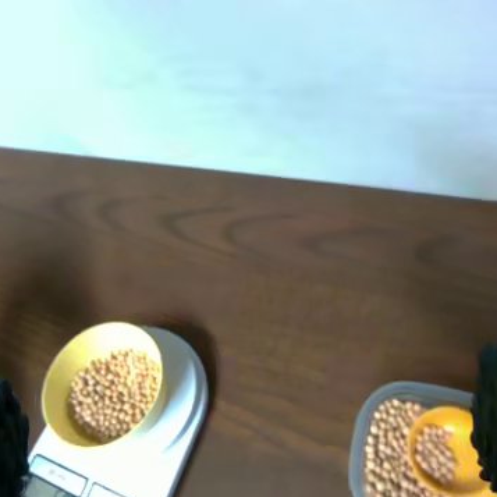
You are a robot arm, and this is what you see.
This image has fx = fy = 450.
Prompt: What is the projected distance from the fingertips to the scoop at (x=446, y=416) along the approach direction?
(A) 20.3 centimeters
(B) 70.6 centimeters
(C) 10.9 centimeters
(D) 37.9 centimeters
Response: A

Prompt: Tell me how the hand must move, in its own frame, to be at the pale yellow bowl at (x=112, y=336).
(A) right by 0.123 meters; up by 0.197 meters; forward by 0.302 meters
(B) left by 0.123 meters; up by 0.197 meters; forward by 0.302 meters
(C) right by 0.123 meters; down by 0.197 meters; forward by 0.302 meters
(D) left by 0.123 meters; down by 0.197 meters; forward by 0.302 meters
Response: D

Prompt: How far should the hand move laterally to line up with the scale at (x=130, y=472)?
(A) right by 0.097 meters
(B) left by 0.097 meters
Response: B

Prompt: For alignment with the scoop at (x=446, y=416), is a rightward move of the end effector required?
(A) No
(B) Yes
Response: B

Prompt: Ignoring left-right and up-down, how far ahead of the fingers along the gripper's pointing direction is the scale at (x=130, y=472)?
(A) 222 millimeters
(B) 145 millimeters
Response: A

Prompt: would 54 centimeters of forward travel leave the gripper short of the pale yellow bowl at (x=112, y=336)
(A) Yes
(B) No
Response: B

